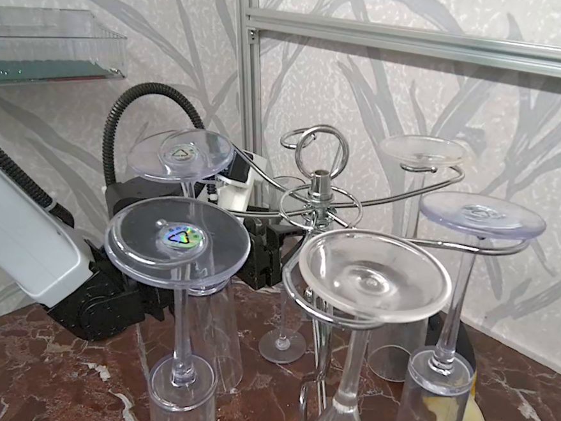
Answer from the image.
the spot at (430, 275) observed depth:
192 mm.
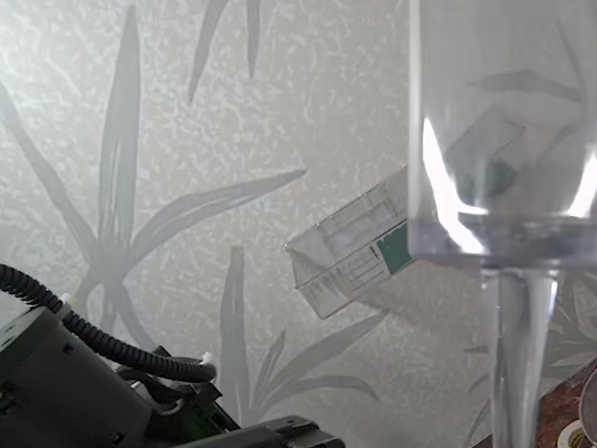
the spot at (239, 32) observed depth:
710 mm.
